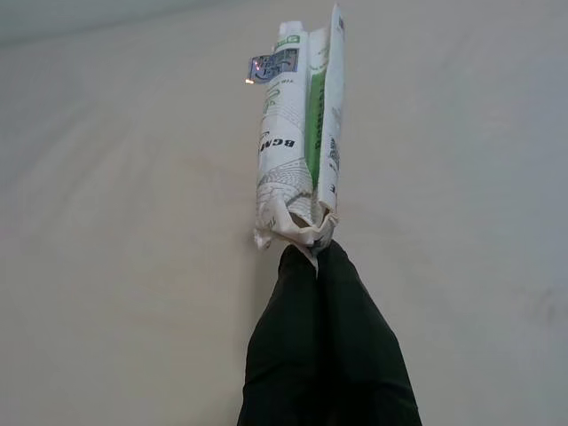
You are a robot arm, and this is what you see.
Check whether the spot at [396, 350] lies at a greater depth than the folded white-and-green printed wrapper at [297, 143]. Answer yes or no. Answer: No
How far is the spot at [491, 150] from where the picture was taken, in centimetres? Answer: Close to 32.7 centimetres.
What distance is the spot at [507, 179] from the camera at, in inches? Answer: 11.9 inches or so.
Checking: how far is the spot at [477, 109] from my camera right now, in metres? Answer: The camera is 0.370 metres from the spot at [477, 109].
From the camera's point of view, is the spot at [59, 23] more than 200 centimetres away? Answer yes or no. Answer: No
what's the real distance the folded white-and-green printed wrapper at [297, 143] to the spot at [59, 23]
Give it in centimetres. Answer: 102.1 centimetres
